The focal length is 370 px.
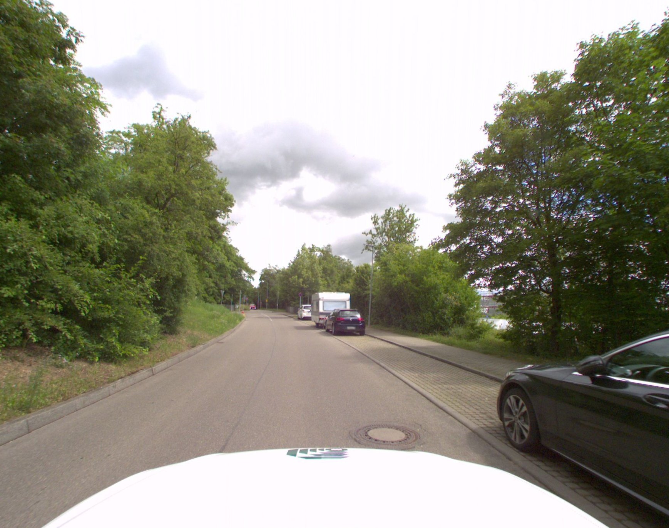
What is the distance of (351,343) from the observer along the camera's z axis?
1557cm

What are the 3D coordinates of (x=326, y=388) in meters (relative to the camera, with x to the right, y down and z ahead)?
(-0.17, 2.39, 7.02)

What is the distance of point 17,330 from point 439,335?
14934 millimetres

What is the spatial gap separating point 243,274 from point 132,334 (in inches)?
2421

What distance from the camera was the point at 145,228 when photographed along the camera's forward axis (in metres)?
9.31

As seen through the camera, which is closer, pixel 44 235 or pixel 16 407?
pixel 16 407

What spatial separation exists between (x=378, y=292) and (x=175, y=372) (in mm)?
20282

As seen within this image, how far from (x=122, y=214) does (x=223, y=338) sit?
992 centimetres

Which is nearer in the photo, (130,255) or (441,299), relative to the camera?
(130,255)

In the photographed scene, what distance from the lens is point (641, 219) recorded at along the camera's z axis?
8.72 metres

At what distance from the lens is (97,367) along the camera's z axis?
7.16 metres

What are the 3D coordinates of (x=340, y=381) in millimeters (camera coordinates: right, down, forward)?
(118, 2438, 7622)

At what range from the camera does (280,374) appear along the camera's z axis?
8.47 metres

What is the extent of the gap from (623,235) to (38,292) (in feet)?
41.1

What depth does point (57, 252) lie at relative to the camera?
7.05 m

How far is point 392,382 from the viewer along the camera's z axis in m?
7.54

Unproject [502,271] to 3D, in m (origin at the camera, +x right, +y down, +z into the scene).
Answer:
(5.11, 0.29, 11.78)

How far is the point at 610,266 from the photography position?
395 inches

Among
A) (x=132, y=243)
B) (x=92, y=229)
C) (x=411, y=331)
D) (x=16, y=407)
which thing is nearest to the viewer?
(x=16, y=407)

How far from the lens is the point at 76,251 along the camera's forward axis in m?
7.80

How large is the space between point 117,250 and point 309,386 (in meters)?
5.70

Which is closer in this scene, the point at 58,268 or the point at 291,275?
the point at 58,268

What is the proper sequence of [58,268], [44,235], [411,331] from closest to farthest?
[44,235]
[58,268]
[411,331]
